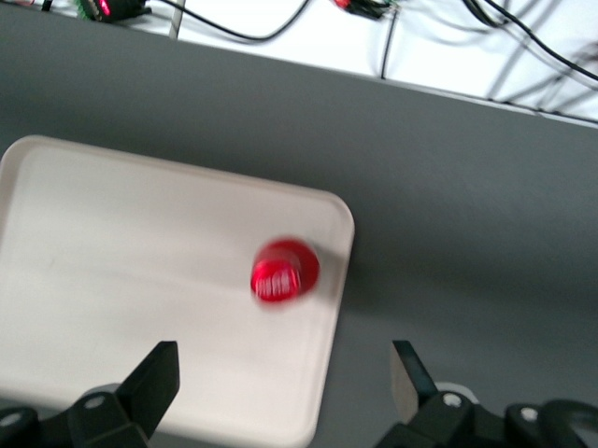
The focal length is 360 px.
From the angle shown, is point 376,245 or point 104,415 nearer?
point 104,415

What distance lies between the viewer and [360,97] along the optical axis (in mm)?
385

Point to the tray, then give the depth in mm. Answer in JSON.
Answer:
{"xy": [112, 279], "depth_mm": 381}

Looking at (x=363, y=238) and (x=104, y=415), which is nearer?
(x=104, y=415)

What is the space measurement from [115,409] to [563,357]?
1.422 ft

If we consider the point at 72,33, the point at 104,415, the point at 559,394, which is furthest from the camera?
the point at 72,33

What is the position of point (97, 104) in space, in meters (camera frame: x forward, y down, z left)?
(0.389, -0.131, 0.225)

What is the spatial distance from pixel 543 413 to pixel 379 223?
0.974 feet

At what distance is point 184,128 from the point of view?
0.387 metres

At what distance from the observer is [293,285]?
0.201 meters

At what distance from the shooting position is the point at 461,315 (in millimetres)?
374

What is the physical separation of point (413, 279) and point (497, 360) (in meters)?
0.121

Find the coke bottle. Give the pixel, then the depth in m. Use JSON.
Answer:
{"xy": [283, 272], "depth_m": 0.198}

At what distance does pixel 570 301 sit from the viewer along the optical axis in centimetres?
37.4

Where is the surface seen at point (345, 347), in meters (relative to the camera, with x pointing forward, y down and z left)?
(0.374, 0.129, -0.043)

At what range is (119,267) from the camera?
0.381 meters

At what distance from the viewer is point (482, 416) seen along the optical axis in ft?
0.310

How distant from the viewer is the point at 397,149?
15.06 inches

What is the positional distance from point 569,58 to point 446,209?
220mm
